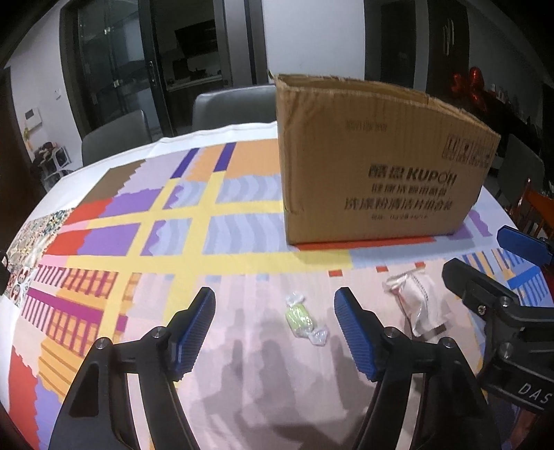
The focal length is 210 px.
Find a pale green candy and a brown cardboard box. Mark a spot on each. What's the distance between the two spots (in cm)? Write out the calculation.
Pale green candy: pixel (298, 319), depth ≈ 15.8 cm
Brown cardboard box: pixel (377, 160), depth ≈ 14.3 cm
Gap across the image ≈ 13.8 cm
Depth gap = 15.8 - 14.3 = 1.5 cm
Total distance = √(gap across the image² + depth gap²) = √(13.8² + 1.5²) = 13.9 cm
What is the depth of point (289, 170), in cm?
15.5
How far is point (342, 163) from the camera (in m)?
0.15
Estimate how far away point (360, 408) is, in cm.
10.9
